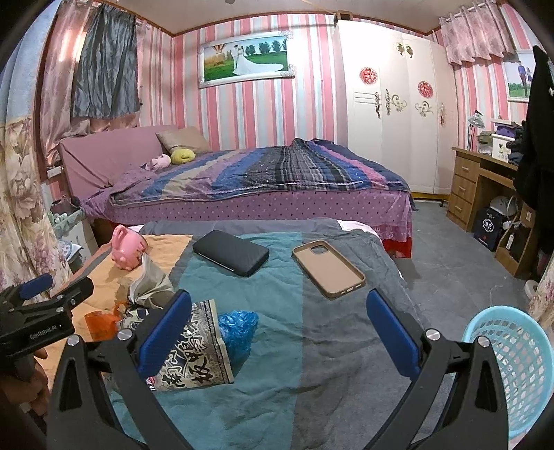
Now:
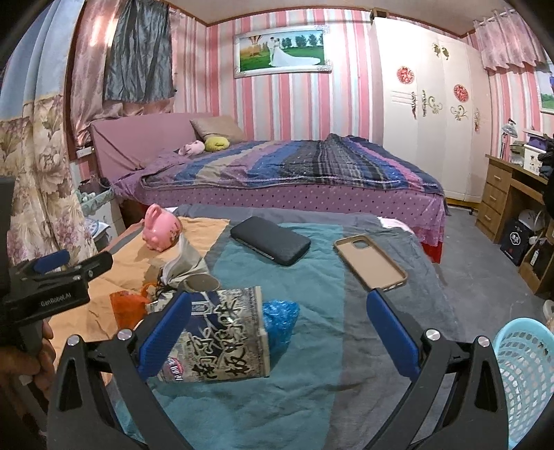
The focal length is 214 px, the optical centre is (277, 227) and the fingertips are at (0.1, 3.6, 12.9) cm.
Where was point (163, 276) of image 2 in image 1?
[130, 295]
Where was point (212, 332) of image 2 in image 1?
[176, 344]
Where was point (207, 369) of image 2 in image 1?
[175, 379]
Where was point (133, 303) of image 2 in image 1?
[106, 322]
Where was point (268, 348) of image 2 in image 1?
[227, 356]
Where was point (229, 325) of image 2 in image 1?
[189, 337]
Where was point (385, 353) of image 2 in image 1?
[346, 355]
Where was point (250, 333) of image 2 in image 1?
[208, 343]
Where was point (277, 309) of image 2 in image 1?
[234, 319]
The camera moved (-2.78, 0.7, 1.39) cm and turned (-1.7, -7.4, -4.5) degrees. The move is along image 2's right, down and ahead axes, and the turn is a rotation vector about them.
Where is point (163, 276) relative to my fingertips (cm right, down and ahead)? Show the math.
Match in image 1: (130, 295)
Lens distortion: too large to triangulate
Depth by eye: about 23.8 cm
Right of the camera: about -14.5 cm
Down from the camera: about 6.2 cm
From the fingertips = (right, down, depth) - fingertips = (-14.5, 6.2, 23.8) - (0.1, 3.6, 12.9) = (-14.6, 2.6, 10.9) cm
Between the fingers? no
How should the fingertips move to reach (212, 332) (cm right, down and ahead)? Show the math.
Match in image 1: (176, 344)
Lens distortion: too large to triangulate
Depth by eye: about 17.7 cm
Right of the camera: about -6.1 cm
Down from the camera: about 9.9 cm
From the fingertips = (right, down, depth) - fingertips = (-6.1, 9.9, 17.7) - (0.1, 3.6, 12.9) = (-6.2, 6.3, 4.8) cm
Between the fingers? no
